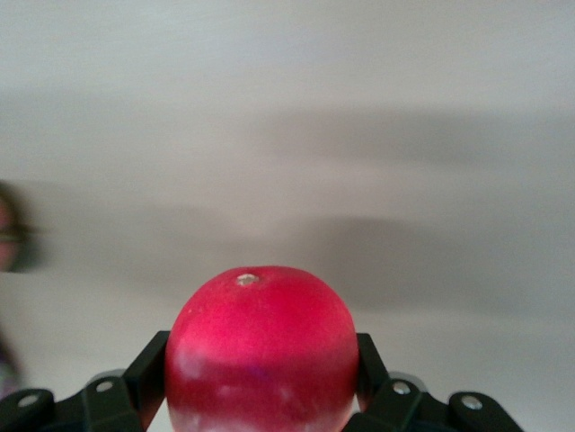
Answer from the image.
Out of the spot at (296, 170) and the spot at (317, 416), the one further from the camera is the spot at (296, 170).
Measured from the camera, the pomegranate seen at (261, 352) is 11.2 cm away.
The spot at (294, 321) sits 12.0 cm from the camera.
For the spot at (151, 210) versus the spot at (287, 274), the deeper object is the spot at (151, 210).
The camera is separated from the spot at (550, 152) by 21.8 cm.
